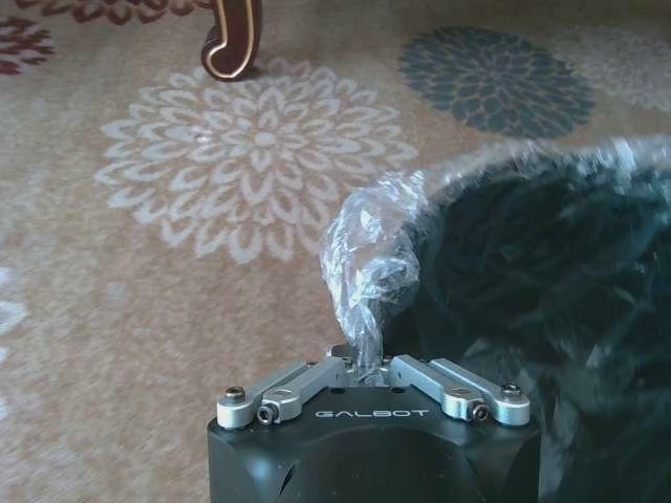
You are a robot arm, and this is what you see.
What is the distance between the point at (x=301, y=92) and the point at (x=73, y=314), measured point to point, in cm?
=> 48.1 cm
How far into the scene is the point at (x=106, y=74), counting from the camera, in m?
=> 0.667 m
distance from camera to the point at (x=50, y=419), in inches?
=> 14.5 in
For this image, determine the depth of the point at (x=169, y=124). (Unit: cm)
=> 61.4 cm
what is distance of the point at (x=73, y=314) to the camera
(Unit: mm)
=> 428 mm
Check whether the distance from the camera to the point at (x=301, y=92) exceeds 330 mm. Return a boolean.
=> True
